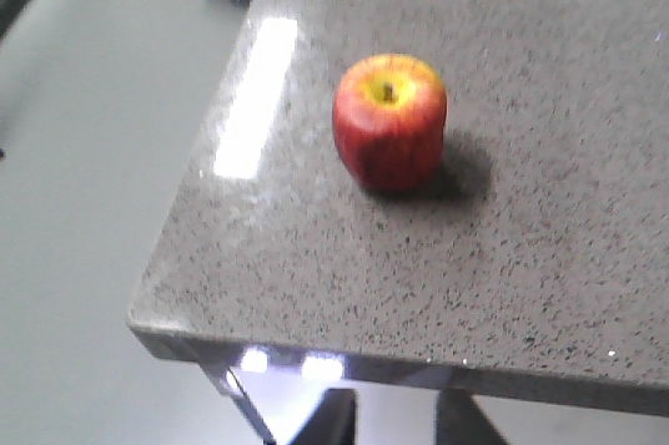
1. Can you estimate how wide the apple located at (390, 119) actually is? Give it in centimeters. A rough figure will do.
6
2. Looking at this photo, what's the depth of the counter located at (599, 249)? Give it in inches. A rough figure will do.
14
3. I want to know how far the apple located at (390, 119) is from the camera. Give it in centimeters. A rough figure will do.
32
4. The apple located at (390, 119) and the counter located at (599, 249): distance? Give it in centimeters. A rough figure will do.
14
